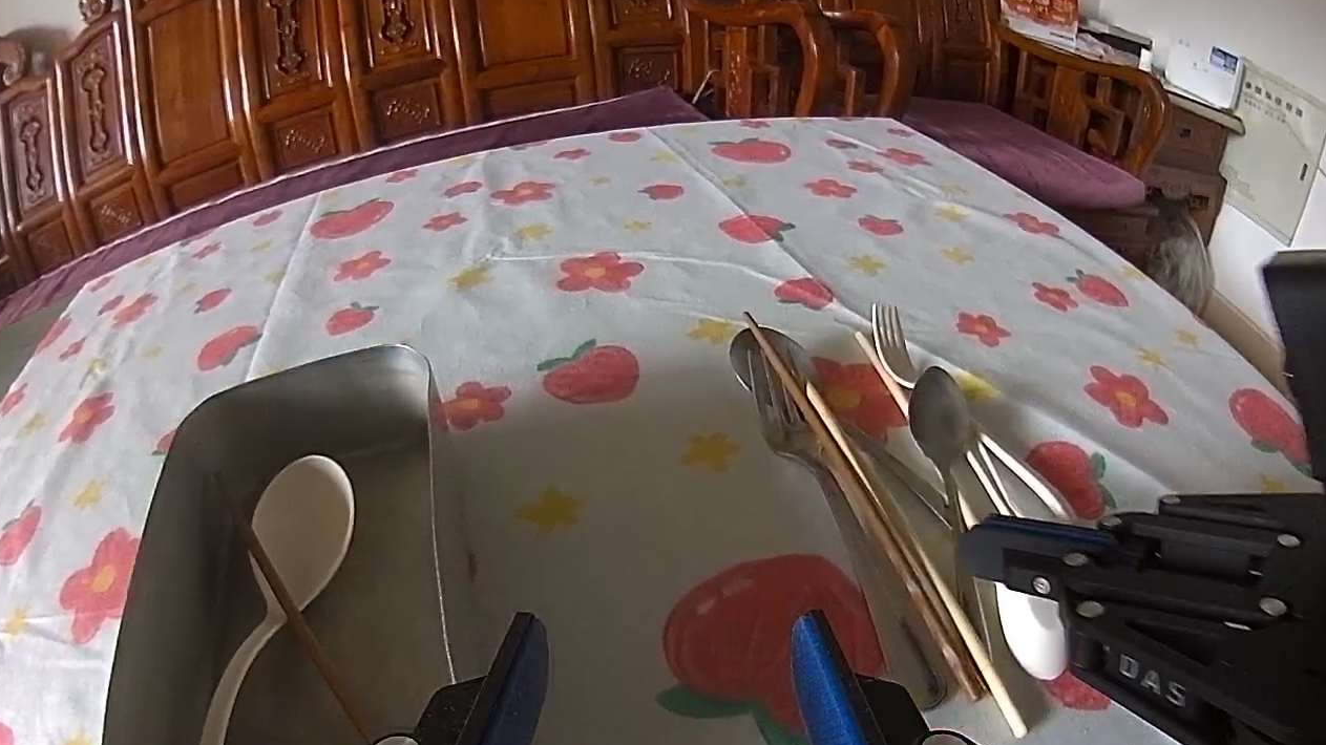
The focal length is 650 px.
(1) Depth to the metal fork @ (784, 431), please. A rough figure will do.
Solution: 28 centimeters
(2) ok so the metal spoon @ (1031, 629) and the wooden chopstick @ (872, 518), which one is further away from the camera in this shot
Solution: The wooden chopstick
